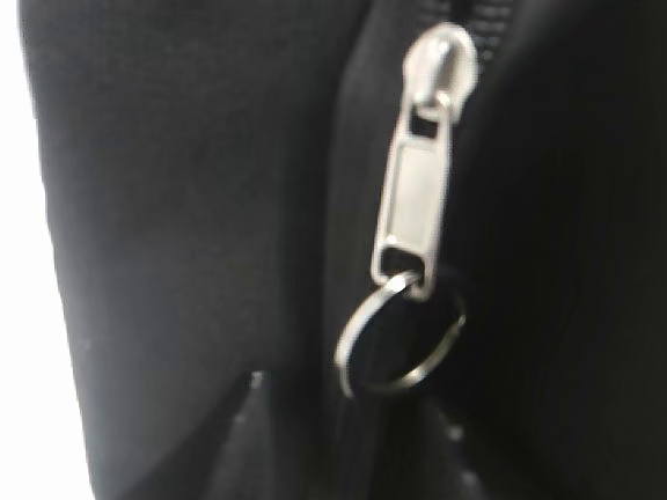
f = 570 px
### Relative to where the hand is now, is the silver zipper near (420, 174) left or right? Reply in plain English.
Relative to the gripper, the silver zipper near (420, 174) is on the right.

